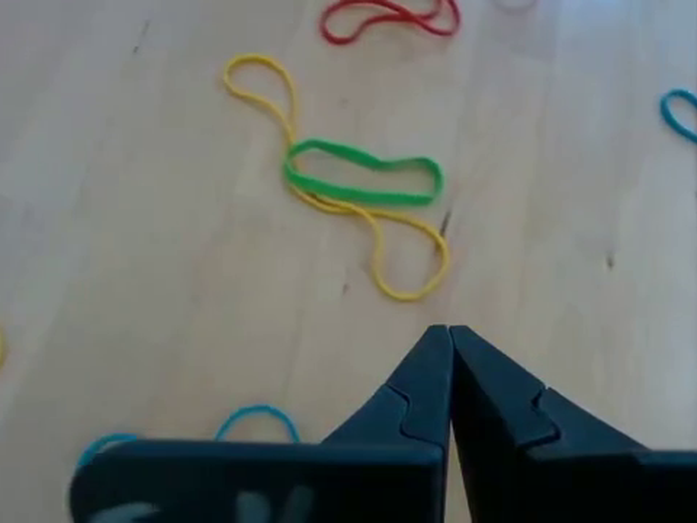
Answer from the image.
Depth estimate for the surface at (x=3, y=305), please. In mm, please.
Approximately 190mm
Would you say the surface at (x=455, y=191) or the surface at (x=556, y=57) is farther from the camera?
The surface at (x=556, y=57)
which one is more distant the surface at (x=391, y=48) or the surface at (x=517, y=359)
The surface at (x=391, y=48)
